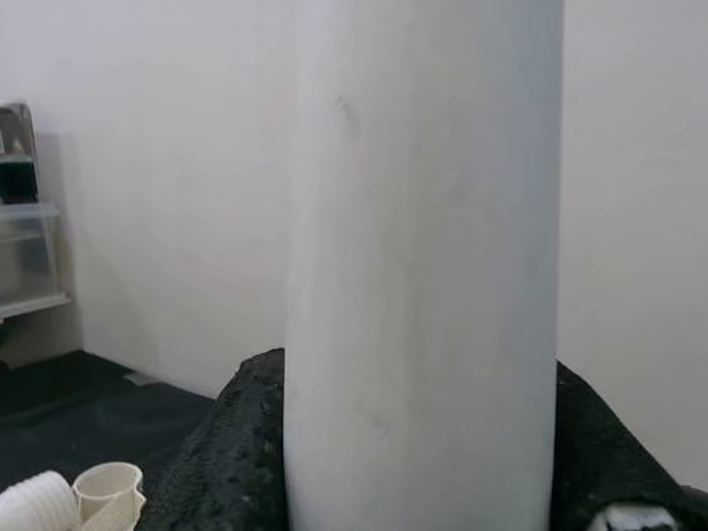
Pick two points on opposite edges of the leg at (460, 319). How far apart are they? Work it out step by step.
Actual span: about 3.1 cm
Edges: (288, 316), (556, 322)
Apparent span = sqrt((556 - 288)^2 + (322 - 316)^2) = 268 px
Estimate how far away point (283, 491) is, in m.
0.07
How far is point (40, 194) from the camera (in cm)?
82.0
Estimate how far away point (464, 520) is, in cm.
5.7
